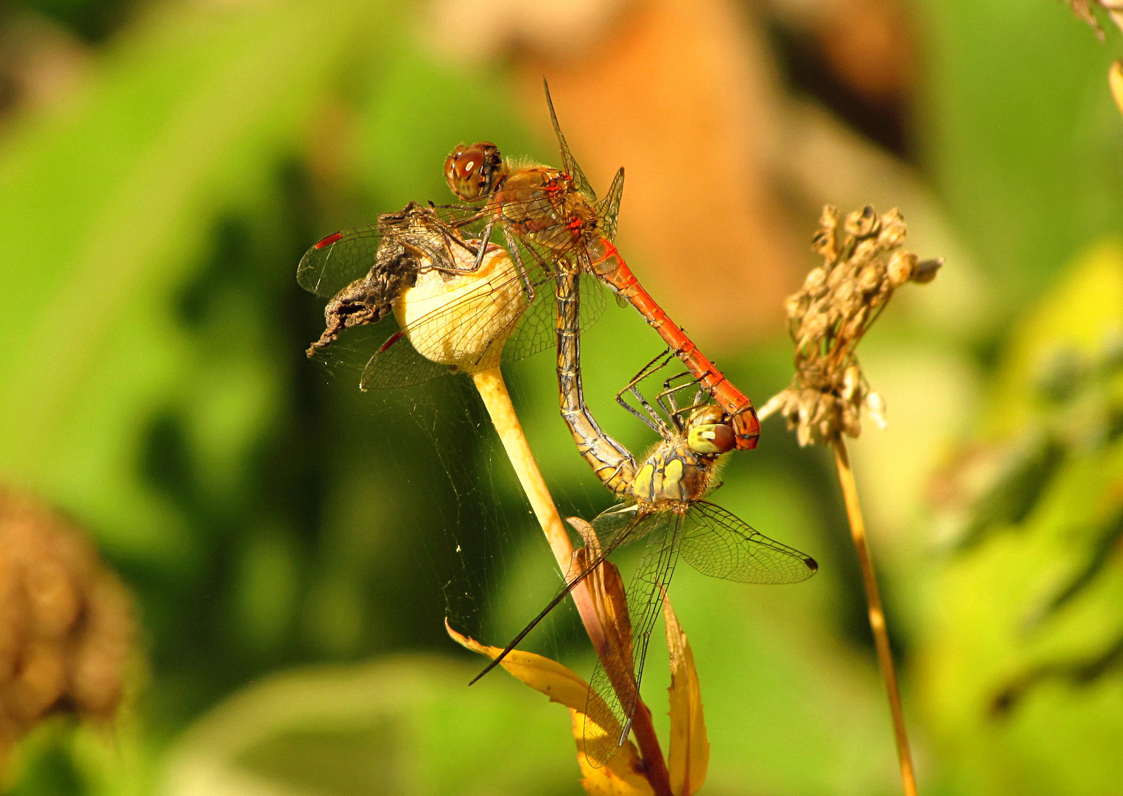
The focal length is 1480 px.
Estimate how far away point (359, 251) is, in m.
0.147
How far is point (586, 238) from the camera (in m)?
0.161
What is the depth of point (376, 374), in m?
0.146
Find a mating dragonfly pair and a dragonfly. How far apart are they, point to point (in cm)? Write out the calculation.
Mating dragonfly pair: at (522, 319), depth ~ 14.7 cm
Dragonfly: at (651, 517), depth ~ 15.4 cm
Difference in the image plane ~ 2.4 cm
Depth difference = 15.4 - 14.7 = 0.7 cm
Straight-line distance = sqrt(difference in the image plane**2 + depth difference**2) = sqrt(2.4**2 + 0.7**2) = 2.5 cm
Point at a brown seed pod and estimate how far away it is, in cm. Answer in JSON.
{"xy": [844, 320], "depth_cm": 14.4}
